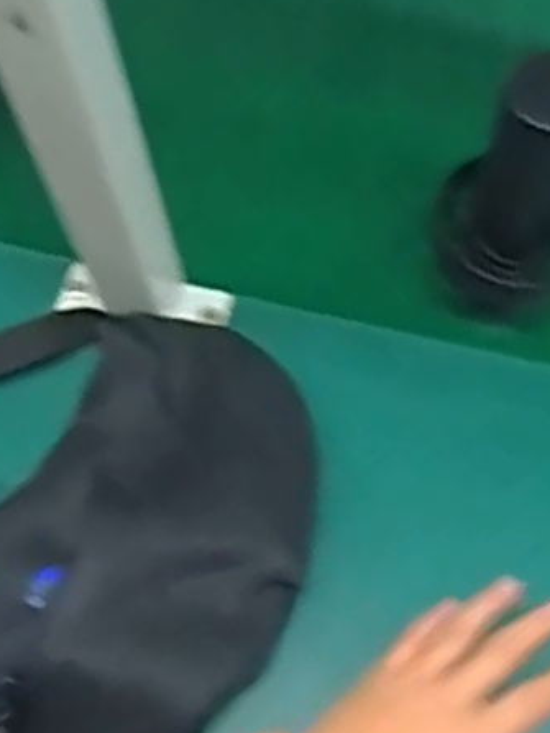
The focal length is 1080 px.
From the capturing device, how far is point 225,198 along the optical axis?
0.991 meters

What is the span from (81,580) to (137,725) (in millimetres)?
74

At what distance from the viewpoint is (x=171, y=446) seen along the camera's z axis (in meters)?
0.556

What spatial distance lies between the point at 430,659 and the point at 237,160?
0.567 metres

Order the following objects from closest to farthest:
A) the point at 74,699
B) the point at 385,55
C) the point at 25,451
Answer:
1. the point at 74,699
2. the point at 25,451
3. the point at 385,55

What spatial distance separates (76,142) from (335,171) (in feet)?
1.485

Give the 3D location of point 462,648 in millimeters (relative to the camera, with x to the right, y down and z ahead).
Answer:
(96, 144, 538)

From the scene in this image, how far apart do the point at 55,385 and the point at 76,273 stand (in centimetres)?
7.7

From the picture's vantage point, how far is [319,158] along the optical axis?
0.990 m

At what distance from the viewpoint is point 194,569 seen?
548 mm

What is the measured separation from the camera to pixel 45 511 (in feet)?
1.826

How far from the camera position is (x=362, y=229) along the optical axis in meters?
0.995

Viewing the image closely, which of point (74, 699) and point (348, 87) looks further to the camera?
point (348, 87)

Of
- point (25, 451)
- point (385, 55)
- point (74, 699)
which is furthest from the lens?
point (385, 55)

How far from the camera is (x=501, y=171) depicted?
57.4cm

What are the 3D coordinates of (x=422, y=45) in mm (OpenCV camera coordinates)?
(130, -277, 957)

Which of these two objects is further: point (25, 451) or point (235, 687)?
point (25, 451)

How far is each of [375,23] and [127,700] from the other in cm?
64.5

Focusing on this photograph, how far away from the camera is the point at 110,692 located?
1.698 ft

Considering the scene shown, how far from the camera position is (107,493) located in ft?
1.766

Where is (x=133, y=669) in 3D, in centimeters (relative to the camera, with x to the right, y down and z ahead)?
(-6.7, 14.6, 52.2)

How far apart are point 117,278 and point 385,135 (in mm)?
415

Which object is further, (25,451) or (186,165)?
(186,165)
